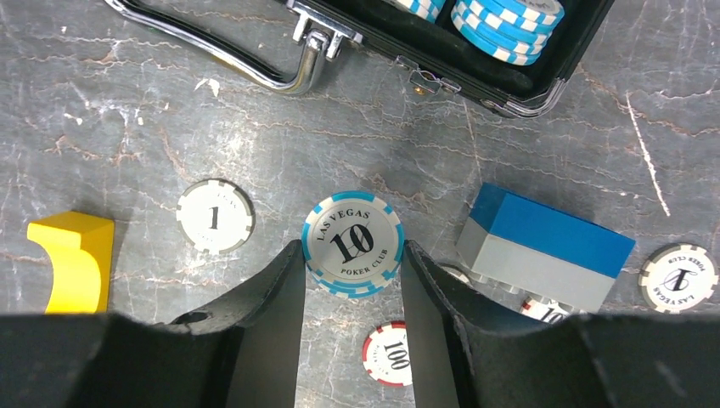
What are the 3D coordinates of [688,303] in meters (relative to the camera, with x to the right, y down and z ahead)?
(0.180, 0.054, 0.198)

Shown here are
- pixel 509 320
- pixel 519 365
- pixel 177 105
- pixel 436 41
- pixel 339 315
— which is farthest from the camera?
pixel 339 315

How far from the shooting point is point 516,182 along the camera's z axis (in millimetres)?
188

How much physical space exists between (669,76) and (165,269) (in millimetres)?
276

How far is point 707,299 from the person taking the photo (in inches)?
7.79

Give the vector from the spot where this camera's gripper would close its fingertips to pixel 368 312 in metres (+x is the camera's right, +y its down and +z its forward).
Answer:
(0.007, 0.042, 0.055)

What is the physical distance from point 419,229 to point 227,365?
5.95 inches

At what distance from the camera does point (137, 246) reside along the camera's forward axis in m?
0.198

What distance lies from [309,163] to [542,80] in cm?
11.0

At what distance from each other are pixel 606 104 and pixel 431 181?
9.3 centimetres

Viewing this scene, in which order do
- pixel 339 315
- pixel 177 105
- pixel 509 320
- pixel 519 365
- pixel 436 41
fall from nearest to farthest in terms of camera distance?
pixel 519 365, pixel 509 320, pixel 436 41, pixel 177 105, pixel 339 315

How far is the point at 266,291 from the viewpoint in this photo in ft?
0.299

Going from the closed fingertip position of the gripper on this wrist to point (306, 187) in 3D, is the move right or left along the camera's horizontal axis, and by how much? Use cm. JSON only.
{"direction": "left", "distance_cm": 2.6}

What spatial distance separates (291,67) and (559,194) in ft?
0.491

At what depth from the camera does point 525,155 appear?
0.185 meters

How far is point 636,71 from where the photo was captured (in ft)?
0.576

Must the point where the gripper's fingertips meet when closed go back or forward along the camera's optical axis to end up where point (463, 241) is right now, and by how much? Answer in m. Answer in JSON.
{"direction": "forward", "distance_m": 0.038}

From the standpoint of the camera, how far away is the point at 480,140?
18.4cm

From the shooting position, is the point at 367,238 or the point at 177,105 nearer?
the point at 367,238

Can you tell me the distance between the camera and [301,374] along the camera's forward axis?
21.4 centimetres

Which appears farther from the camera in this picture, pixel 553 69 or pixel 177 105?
pixel 177 105

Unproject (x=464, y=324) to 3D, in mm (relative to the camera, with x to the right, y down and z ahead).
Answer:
(19, 21, 66)

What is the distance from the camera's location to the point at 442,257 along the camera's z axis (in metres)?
0.197

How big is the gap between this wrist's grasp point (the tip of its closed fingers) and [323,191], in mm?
50

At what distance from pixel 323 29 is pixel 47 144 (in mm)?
157

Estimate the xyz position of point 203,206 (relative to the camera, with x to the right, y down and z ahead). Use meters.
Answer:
(-0.080, 0.001, 0.190)

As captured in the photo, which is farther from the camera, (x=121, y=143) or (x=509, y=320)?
(x=121, y=143)
